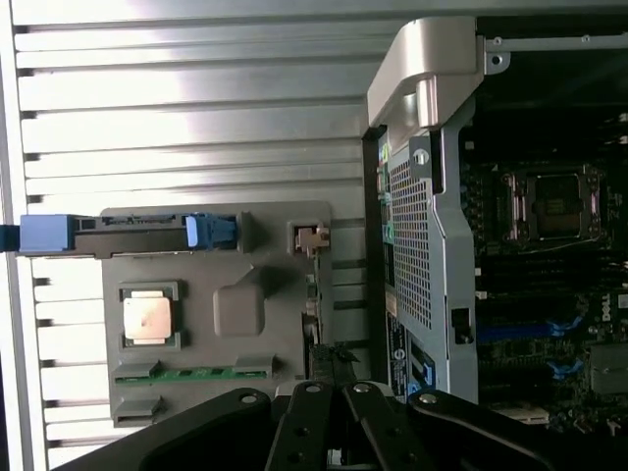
### Would the CPU socket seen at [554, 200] be cut away before the middle if you cropped the photo bit by bit from its left side?
1) no
2) yes
1

### Tapping the CPU socket on its right edge sends it which way, away from the centre or toward the centre of the image?
1) toward the centre
2) away from the centre
1

### To centre the motherboard seen at [544, 174] in the photo, should the camera be panned left or right?
1) right
2) left
1

### To push the motherboard seen at [544, 174] off the farther of the photo's left and right edges, which side of it do I poke, right or left?
1) right
2) left
1

